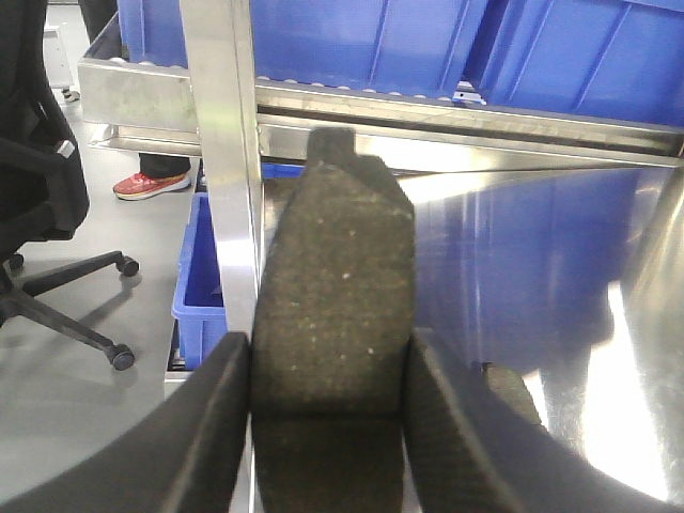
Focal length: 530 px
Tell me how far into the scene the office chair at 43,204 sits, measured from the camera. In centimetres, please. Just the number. 110.3
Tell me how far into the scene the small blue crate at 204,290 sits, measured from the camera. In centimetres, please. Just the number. 96.1
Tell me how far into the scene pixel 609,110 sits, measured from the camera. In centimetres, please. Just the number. 72.6
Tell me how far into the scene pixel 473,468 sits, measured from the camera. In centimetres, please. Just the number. 7.4
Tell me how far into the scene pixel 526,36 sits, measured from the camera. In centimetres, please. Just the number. 65.5
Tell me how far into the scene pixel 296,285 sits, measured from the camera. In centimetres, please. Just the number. 10.6
